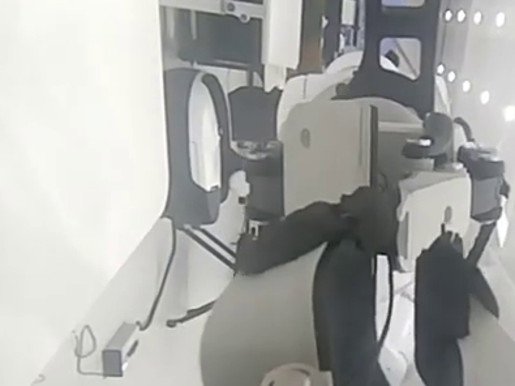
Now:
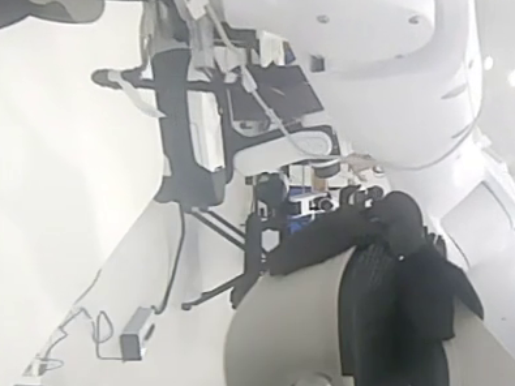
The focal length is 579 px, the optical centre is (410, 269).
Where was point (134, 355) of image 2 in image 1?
[116, 371]
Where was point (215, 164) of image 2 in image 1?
[211, 184]
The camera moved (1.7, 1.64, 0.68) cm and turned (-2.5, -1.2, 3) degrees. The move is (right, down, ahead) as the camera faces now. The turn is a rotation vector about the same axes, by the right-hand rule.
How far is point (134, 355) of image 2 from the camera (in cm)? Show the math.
Match in image 1: (116, 371)
Lens distortion: small
With the camera's turn undone = (116, 371) rotated by (2.5, 1.2, -3) degrees = (138, 359)
Shift in x = 138 - 134 = 4 px, too small to triangulate
Depth by eye ~ 251.2 cm
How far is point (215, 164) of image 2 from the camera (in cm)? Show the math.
Match in image 1: (211, 184)
Lens distortion: small
With the camera's turn undone = (211, 184) rotated by (2.5, 1.2, -3) degrees = (218, 169)
Shift in y = 169 - 164 = 5 px, too small to triangulate
Depth by eye ~ 275.3 cm
